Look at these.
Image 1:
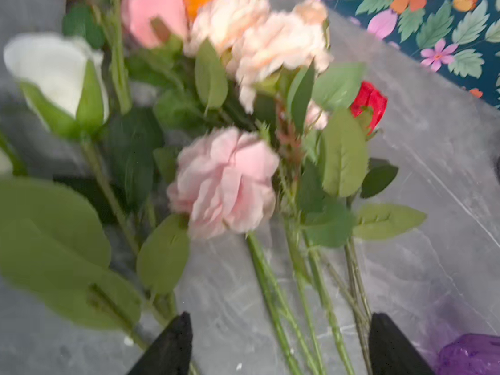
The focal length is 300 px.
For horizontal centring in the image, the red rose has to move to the left.
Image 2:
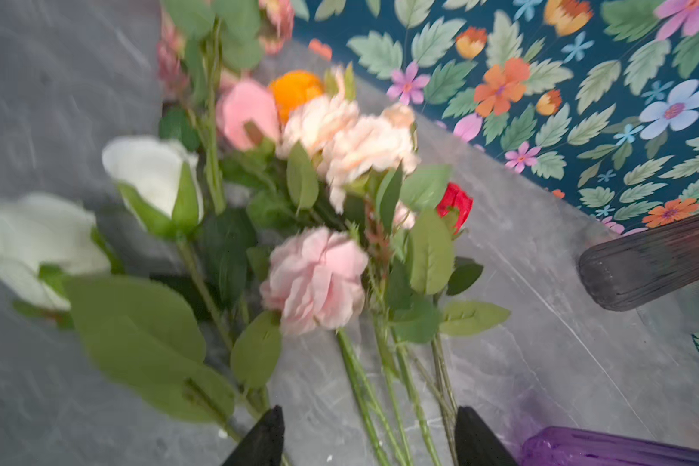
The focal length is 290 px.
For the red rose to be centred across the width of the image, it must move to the left.
